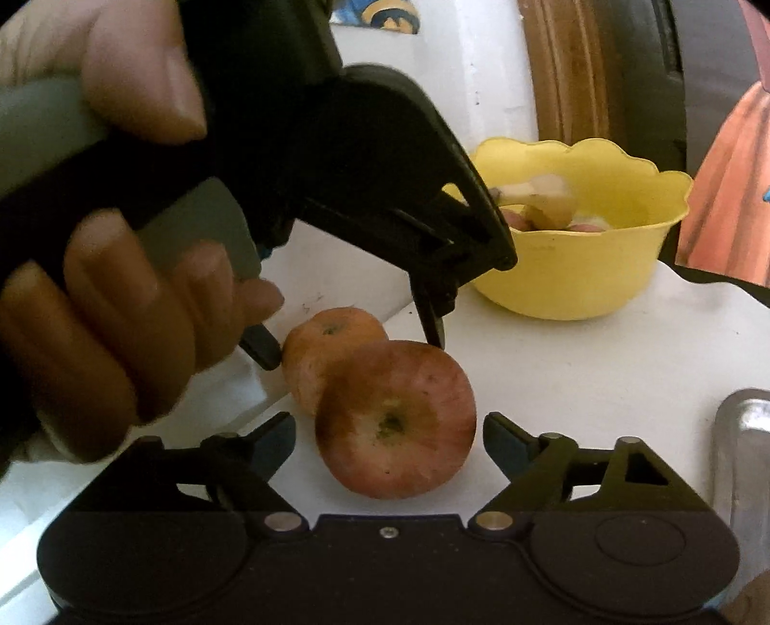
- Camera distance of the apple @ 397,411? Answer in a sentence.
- The estimated depth of the apple @ 397,411 from the camera is 5.4 in.
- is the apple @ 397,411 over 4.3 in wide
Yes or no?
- no
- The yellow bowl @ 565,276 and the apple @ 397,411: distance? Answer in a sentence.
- The straight-line distance between the yellow bowl @ 565,276 and the apple @ 397,411 is 5.4 in.
